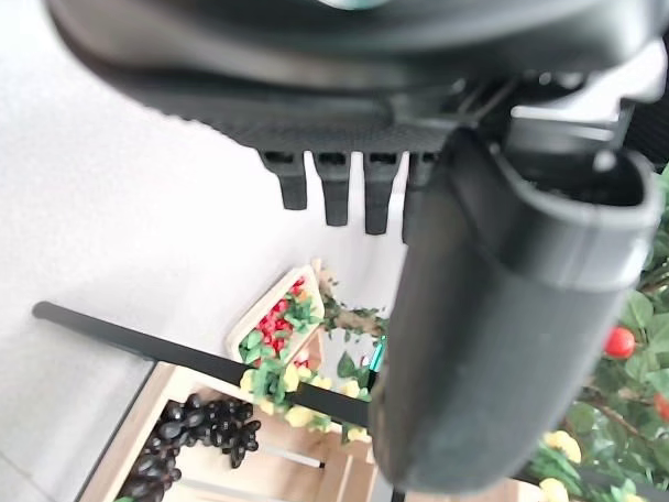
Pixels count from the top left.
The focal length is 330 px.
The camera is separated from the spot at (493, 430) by 2.5 inches.
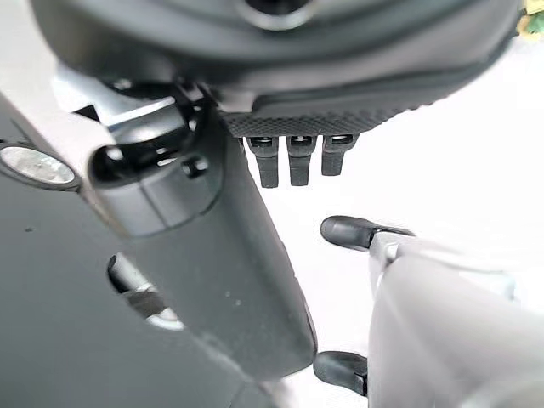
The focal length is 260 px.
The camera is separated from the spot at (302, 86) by 2.1 inches.
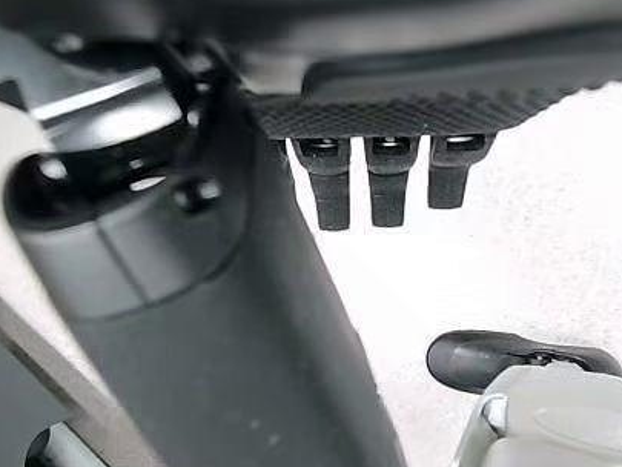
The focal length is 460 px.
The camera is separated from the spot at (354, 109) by 3.4 inches.
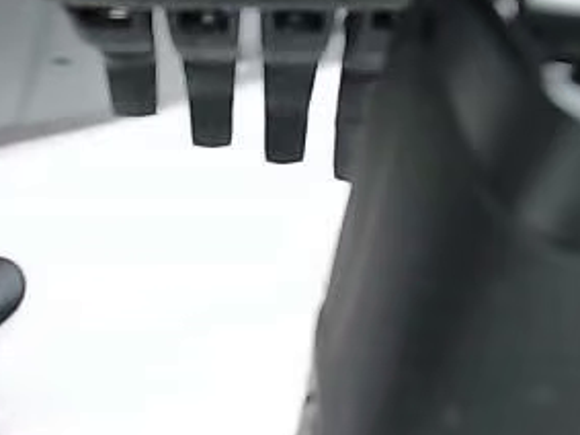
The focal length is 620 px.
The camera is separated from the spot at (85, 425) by 21.2 inches.
